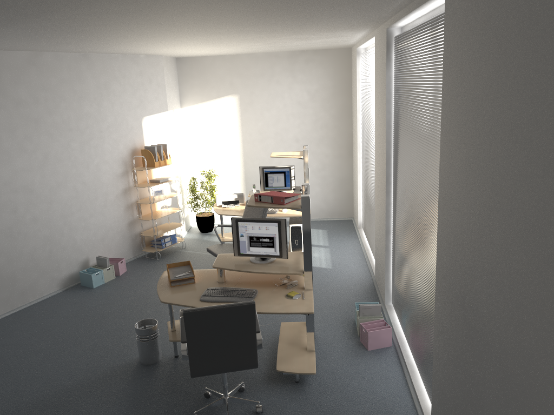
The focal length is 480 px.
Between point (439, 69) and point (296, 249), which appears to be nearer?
point (439, 69)

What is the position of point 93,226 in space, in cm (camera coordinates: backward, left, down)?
(-663, 253, 27)

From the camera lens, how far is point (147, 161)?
23.2 ft

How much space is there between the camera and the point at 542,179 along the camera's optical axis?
63.8 inches

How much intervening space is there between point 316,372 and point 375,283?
1973 mm

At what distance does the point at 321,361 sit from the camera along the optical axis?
4.38 m

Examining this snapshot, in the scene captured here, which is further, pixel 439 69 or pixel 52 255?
pixel 52 255

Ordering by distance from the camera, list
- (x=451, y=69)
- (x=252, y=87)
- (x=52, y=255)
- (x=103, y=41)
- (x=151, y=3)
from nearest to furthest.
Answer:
1. (x=451, y=69)
2. (x=151, y=3)
3. (x=103, y=41)
4. (x=52, y=255)
5. (x=252, y=87)

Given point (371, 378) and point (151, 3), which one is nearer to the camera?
point (151, 3)

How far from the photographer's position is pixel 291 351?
431 cm

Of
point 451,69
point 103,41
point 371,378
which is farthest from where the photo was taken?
point 103,41

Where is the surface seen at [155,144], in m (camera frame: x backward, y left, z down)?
(-7.49, 1.91, -0.99)

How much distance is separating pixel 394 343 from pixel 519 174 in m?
3.16

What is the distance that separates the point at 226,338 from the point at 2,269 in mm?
3599

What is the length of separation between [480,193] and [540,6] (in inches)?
34.1

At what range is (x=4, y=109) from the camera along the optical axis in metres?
5.43

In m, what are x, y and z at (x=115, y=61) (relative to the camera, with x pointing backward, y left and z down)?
(-6.71, 2.26, -2.05)

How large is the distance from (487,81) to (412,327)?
2656 millimetres

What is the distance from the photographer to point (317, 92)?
325 inches

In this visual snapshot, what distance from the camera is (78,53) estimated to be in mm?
6195

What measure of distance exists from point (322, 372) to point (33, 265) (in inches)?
152

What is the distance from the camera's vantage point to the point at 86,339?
4.99m

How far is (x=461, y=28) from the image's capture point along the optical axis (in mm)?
2402
